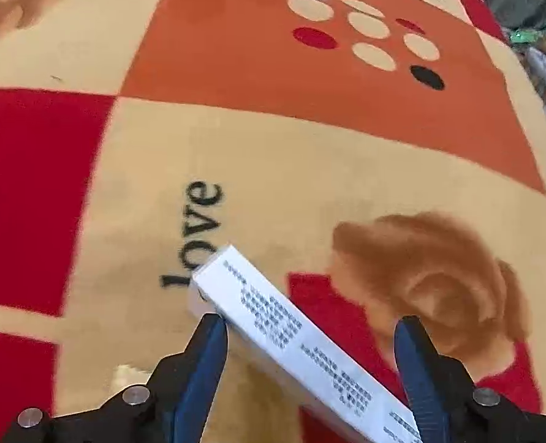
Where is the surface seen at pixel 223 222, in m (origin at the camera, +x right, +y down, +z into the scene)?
(-0.023, 0.000, 0.178)

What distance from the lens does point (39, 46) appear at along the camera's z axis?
195 millimetres

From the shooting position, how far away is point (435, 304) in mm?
187

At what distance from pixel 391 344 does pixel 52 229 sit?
170 millimetres

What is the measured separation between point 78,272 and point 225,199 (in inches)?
3.08

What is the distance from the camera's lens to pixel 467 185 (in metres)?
0.236

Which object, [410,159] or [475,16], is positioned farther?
[475,16]

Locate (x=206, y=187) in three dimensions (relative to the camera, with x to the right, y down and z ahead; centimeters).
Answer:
(-3.3, -1.7, 18.4)

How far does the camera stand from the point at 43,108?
178 mm

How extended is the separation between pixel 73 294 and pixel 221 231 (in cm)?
7.4

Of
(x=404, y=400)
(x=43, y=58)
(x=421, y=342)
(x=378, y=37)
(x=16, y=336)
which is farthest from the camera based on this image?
(x=378, y=37)

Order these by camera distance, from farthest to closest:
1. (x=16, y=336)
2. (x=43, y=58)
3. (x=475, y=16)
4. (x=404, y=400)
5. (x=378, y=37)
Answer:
(x=475, y=16), (x=378, y=37), (x=43, y=58), (x=404, y=400), (x=16, y=336)

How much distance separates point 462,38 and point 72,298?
436 millimetres

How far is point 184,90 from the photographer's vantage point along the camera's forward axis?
0.677 ft

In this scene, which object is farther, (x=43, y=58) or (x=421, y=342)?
(x=43, y=58)

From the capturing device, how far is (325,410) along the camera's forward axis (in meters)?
0.129

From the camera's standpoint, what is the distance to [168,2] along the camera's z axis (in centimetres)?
24.0

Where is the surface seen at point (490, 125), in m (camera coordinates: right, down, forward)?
(0.187, -0.086, 0.282)

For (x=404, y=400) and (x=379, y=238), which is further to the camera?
(x=379, y=238)

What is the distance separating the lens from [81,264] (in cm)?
15.1

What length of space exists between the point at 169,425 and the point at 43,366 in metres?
0.093

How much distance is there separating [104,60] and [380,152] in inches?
7.15

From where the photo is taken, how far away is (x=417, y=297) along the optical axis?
0.186 metres
